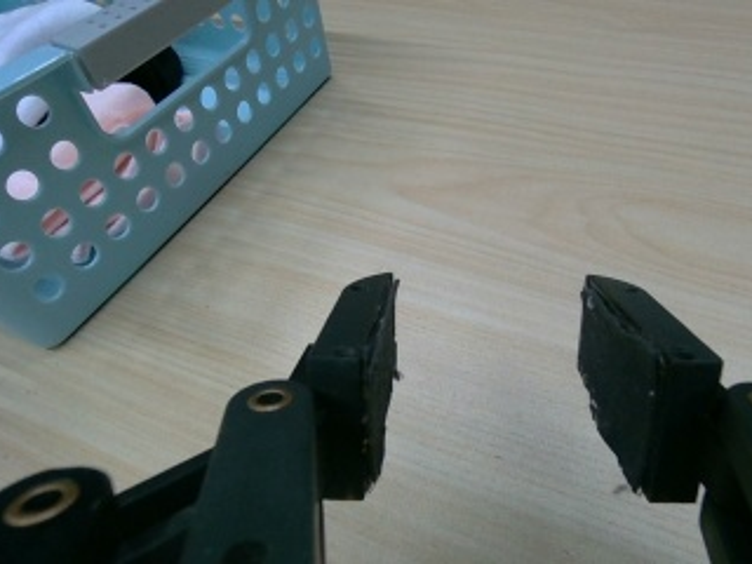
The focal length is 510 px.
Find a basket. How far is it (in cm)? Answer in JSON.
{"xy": [64, 233], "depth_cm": 16.4}
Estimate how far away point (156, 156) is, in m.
0.187
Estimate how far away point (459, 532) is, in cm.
13.2
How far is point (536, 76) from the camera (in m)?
0.271
